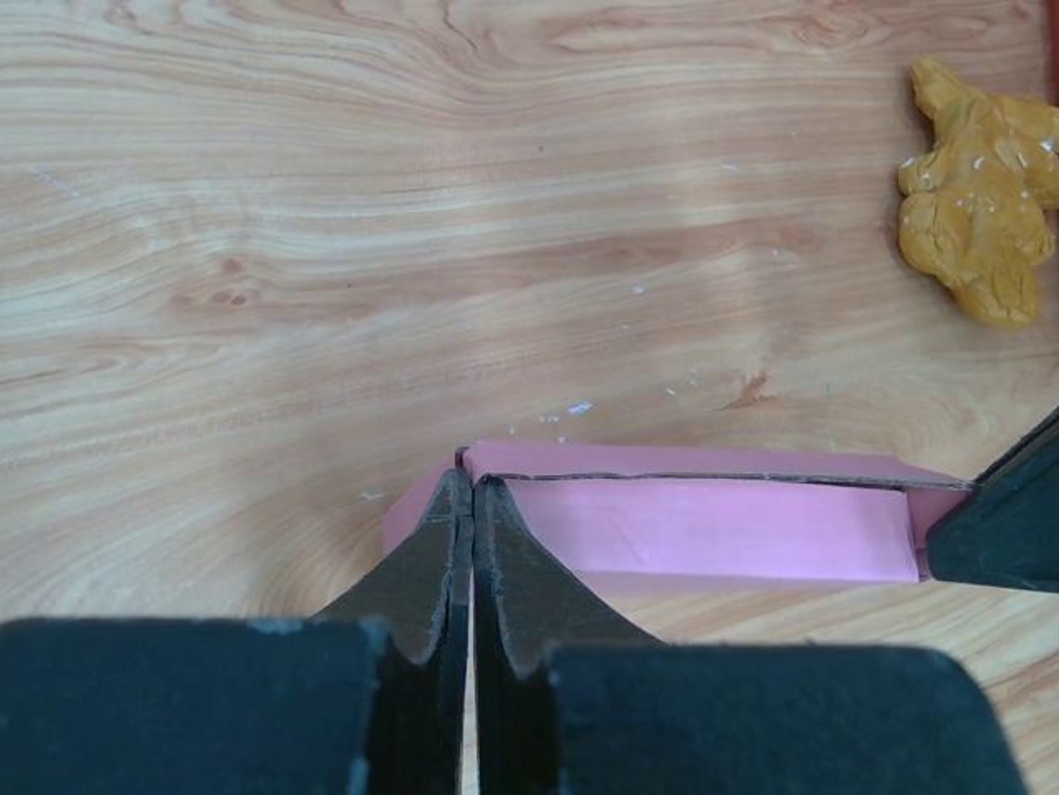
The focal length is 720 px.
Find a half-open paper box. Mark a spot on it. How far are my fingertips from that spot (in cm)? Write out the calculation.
Where the fingertips would meet: at (472, 488), depth ~ 14.9 cm
Half-open paper box: at (649, 514), depth ~ 15.9 cm
Ahead = object depth - fingertip depth = 15.9 - 14.9 = 1.0 cm
Right of the fingertips ~ 3.9 cm
Down from the fingertips ~ 0.7 cm
Straight-line distance = sqrt(ahead**2 + right**2 + down**2) = sqrt(1.0**2 + 3.9**2 + 0.7**2) = 4.1 cm
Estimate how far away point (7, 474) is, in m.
0.197
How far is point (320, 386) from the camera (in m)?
0.227
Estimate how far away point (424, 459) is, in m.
0.233
